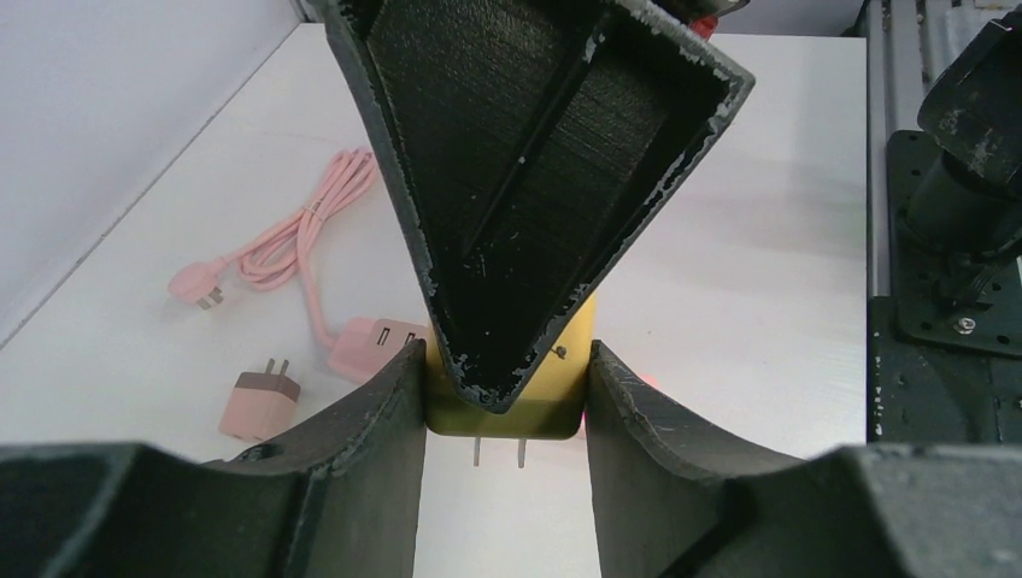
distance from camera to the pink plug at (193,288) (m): 0.438
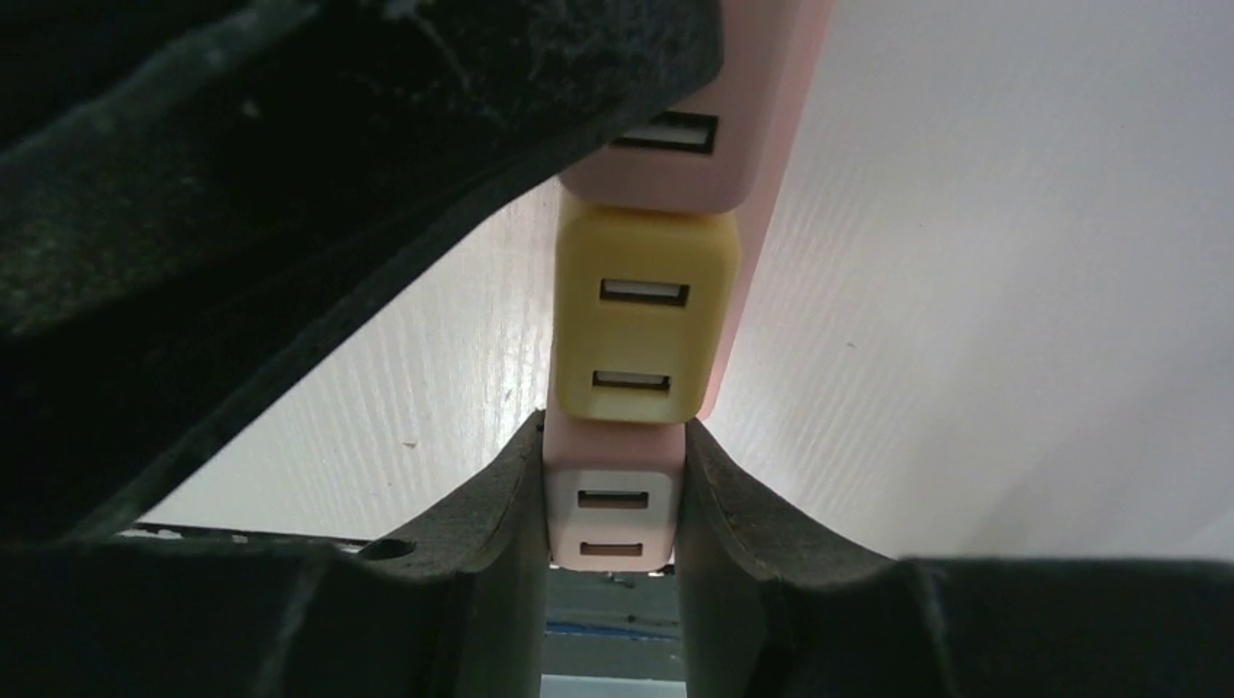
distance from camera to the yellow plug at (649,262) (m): 0.084
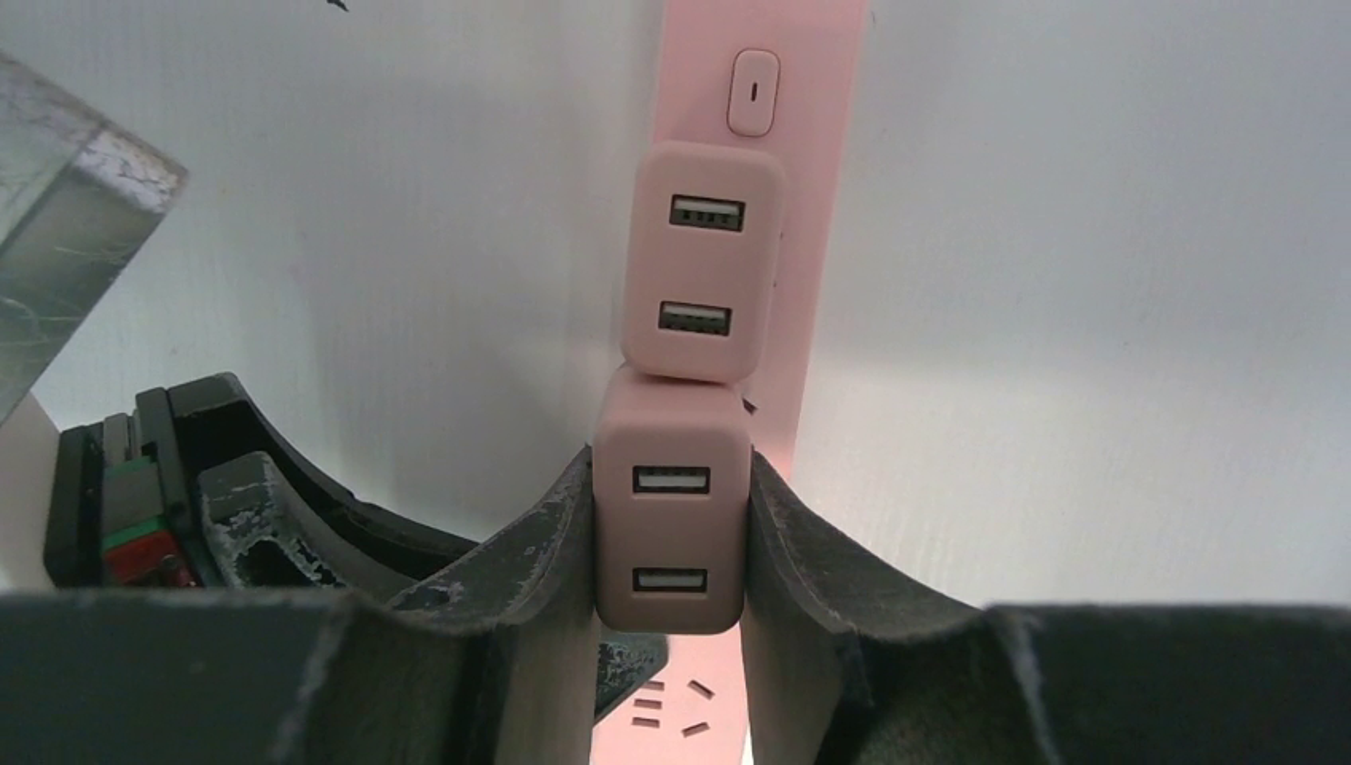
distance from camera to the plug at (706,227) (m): 0.120
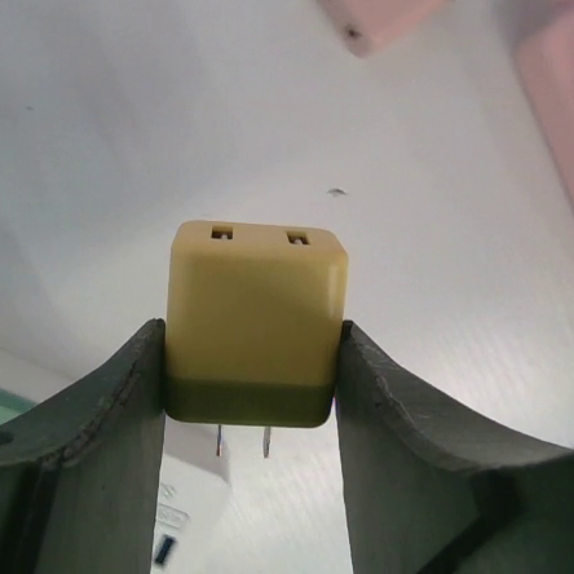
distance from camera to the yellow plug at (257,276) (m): 0.120
